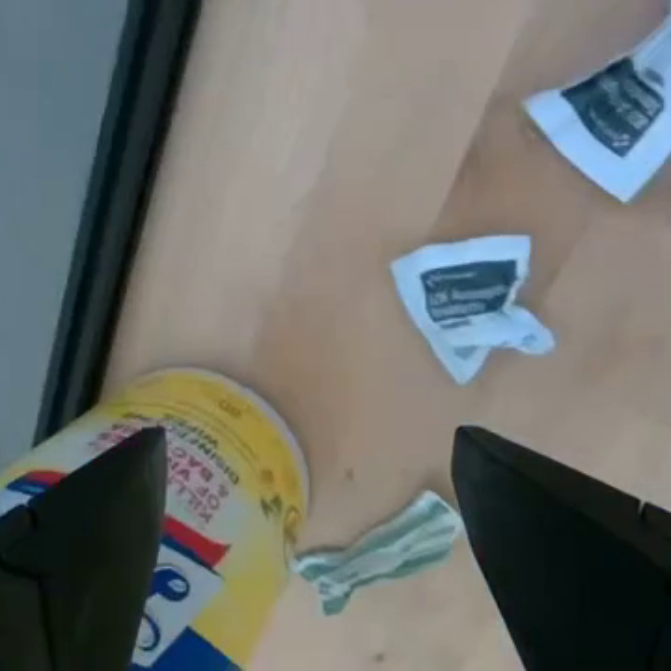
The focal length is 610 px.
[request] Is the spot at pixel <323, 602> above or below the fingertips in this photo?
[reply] below
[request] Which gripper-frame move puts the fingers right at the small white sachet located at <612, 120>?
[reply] right: 103 mm / up: 57 mm / forward: 103 mm
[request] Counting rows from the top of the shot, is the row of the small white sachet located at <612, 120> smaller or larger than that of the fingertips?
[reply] smaller
